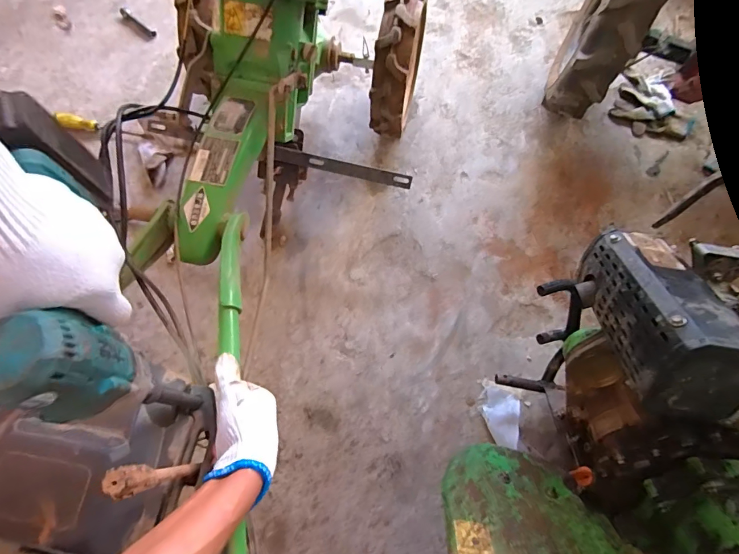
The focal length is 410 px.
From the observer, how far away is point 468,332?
923 millimetres

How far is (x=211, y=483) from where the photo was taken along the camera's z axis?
1.203 ft

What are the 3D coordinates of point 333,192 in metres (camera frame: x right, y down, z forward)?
(-0.089, -0.210, 1.021)

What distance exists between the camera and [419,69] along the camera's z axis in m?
1.111

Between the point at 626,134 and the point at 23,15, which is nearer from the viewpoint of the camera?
the point at 626,134

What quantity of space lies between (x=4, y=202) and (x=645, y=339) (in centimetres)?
55.3

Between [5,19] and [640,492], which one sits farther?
[5,19]

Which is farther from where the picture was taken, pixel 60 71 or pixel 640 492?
pixel 60 71

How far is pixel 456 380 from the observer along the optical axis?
0.897 meters

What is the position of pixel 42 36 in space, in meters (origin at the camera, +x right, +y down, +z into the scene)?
(-0.988, -0.728, 1.239)

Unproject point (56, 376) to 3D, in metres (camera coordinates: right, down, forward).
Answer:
(-0.184, 0.059, 0.241)

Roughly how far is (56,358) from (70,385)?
26mm

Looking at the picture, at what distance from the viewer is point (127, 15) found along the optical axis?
3.884ft

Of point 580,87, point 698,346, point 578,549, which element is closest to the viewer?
point 698,346

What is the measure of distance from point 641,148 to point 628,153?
1.39 inches

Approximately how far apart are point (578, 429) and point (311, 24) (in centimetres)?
83.9

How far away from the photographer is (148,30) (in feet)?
3.881

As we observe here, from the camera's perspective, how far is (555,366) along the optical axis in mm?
830

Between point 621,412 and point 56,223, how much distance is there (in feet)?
2.285

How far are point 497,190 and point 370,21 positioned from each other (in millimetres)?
631

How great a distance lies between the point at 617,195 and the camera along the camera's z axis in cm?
101.1

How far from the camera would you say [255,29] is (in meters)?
0.610

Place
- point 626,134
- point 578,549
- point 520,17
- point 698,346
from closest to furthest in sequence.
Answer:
1. point 698,346
2. point 578,549
3. point 626,134
4. point 520,17
